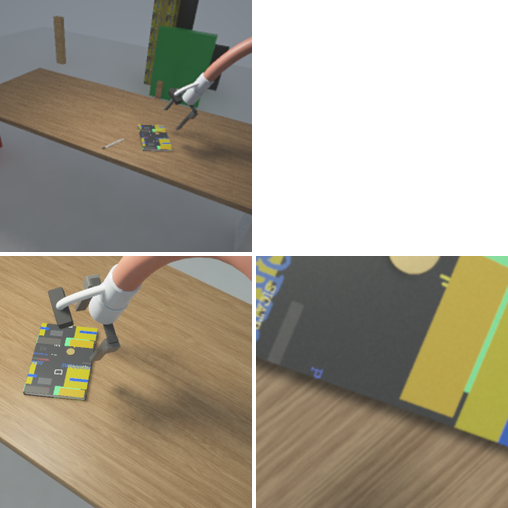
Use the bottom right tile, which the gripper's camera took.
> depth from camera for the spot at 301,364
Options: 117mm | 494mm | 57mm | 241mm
241mm
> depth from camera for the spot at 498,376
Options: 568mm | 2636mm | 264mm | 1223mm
264mm
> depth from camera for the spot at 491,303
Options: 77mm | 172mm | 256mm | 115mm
256mm
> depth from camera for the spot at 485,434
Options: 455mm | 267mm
267mm
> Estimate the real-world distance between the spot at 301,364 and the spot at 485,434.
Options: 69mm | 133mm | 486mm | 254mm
69mm
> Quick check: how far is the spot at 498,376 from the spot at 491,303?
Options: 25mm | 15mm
25mm
